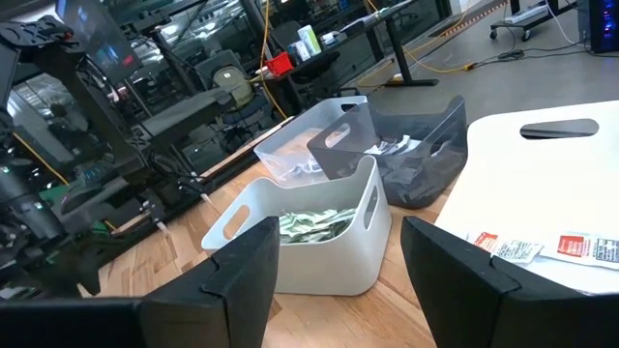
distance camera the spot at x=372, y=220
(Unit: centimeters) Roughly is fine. 32 centimeters, roughly.
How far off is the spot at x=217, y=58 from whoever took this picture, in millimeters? Its depth is about 3183 millimeters.
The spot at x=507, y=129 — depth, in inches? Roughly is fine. 12 inches.
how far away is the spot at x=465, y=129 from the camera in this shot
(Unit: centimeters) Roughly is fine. Estimated at 39 centimeters.
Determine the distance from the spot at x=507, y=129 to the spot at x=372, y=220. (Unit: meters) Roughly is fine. About 0.16 meters apart.
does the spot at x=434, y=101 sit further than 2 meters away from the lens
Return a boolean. True
